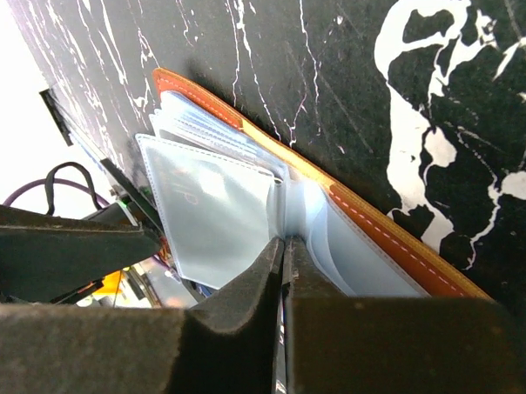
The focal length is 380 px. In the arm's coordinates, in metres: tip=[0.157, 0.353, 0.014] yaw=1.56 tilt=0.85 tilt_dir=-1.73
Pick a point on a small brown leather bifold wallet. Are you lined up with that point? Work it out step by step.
Small brown leather bifold wallet: at (240, 193)
Going straight down, the gripper lands at: (296, 236)
Offset right in the image: about -0.015 m
Offset up in the image: about 0.022 m
Image right, in the arm's axes = (cos(yaw), sin(yaw)) = (cos(1.56), sin(1.56)) = (0.011, 1.000)
Image up, in the arm's axes = (-sin(yaw), cos(yaw)) = (-1.000, 0.011)
Move = offset right * image right + offset up * image up = -0.015 * (0.011, 1.000) + 0.022 * (-1.000, 0.011) = (-0.022, -0.015) m
New position = tip + move = (0.157, 0.353) + (-0.022, -0.015) = (0.135, 0.338) m
Distance to move = sqrt((-0.022)^2 + (-0.015)^2) = 0.027 m
Lined up (within 0.02 m)? 0.027 >= 0.02, so no
